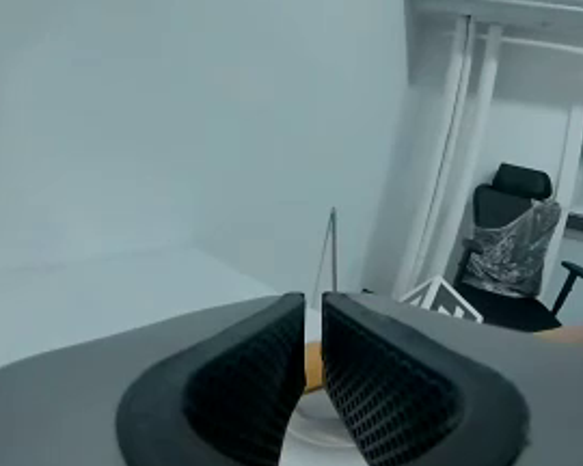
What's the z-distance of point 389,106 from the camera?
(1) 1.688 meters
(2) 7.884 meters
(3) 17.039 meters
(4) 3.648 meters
1
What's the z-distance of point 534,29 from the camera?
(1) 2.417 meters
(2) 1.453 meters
2
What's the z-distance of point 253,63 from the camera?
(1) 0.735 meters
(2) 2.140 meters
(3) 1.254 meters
1
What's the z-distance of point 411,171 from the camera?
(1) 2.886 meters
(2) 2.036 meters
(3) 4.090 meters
2
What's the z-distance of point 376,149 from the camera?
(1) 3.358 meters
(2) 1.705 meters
2
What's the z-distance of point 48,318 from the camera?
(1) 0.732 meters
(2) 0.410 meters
2
